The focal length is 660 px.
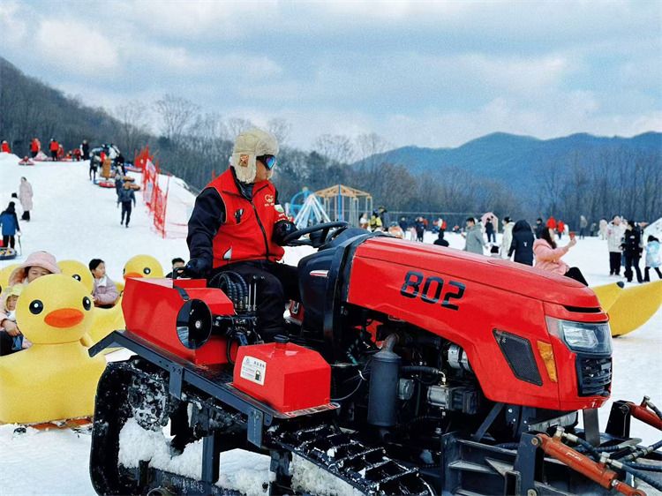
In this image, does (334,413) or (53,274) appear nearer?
(334,413)

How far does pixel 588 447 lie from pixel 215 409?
68.6 inches

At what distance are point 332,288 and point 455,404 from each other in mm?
867

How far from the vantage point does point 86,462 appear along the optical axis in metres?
4.69

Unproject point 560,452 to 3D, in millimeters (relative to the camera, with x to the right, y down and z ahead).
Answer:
(916, 818, 2627)

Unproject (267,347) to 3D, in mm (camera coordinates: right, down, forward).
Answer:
(-308, 485, 3205)

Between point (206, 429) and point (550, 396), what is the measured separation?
1.77m

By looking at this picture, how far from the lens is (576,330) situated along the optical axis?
2863 mm

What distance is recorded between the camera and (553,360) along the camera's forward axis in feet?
9.16

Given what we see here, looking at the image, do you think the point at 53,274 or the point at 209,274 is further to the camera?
the point at 53,274

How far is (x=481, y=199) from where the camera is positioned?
75312 mm

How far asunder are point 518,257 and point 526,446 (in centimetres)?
1121

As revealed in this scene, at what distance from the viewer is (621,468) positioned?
8.61 feet

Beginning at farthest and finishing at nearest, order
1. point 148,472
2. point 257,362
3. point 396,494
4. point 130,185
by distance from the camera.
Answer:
point 130,185, point 148,472, point 257,362, point 396,494

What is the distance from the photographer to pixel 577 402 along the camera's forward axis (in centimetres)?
281

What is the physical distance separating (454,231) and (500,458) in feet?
136

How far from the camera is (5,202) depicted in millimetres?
30406

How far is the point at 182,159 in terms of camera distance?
78000 millimetres

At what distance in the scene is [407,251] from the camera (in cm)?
337

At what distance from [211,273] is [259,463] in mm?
1403

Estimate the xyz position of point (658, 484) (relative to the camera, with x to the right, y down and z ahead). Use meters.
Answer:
(1.30, 0.93, 2.60)

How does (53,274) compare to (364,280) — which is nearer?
(364,280)

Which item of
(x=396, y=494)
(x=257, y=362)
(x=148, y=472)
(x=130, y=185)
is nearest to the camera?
(x=396, y=494)
